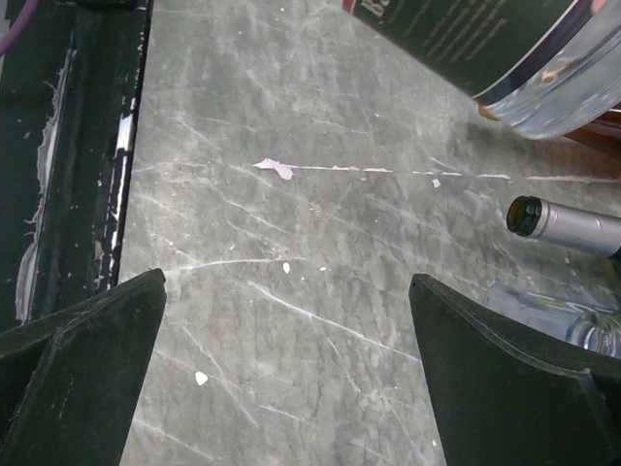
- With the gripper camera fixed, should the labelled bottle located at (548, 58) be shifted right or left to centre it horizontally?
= left
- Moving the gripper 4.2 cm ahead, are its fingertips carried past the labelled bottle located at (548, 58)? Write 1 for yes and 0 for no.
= 0
